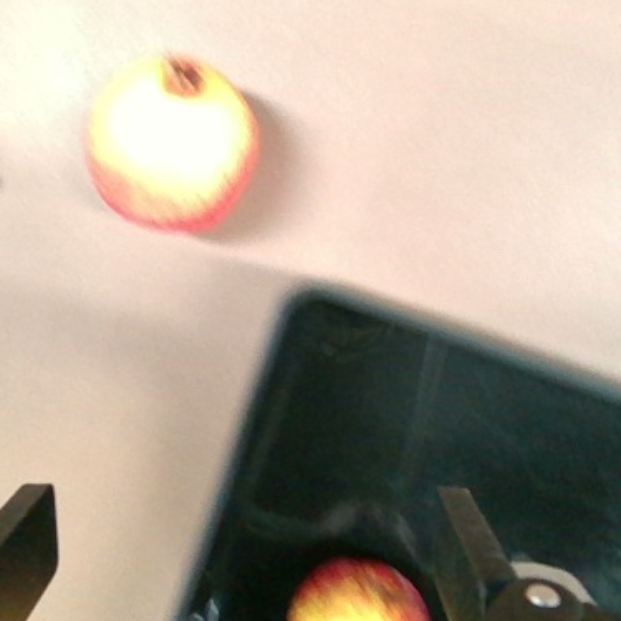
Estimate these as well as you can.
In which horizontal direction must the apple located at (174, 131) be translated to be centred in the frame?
right

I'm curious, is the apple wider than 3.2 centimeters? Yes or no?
yes

